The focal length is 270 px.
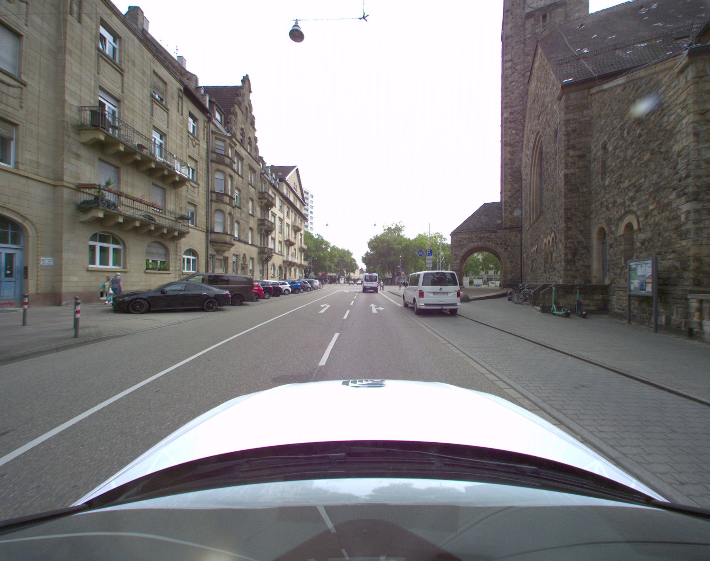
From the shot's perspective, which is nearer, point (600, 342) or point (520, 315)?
point (600, 342)

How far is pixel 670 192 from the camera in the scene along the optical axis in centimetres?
708

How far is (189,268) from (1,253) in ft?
36.4

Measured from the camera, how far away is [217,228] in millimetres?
24382

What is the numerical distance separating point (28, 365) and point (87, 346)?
161 cm

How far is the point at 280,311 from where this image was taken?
44.7 feet

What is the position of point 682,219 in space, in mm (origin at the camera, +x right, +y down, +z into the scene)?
(8099, -1488, 6676)

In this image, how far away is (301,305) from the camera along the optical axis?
55.2ft

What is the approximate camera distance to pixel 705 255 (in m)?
6.36

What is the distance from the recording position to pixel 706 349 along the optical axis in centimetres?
527

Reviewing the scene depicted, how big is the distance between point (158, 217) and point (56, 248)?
5989mm

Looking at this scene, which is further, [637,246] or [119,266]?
[119,266]

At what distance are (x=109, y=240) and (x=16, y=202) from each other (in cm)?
411

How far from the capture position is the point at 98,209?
492 inches

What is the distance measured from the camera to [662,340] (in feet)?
20.0

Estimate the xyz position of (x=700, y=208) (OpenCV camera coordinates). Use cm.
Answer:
(820, -167, 640)

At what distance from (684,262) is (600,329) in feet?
7.82

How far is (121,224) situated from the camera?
14.5 meters

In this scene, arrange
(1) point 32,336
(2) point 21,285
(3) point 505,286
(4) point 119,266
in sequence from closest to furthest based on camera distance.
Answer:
(1) point 32,336 → (2) point 21,285 → (4) point 119,266 → (3) point 505,286

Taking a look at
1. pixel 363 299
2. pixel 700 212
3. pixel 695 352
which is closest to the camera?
pixel 695 352

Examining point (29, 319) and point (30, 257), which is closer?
point (29, 319)

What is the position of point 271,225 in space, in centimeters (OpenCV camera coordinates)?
(-1223, -740, 3688)

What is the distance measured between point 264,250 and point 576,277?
3201 cm
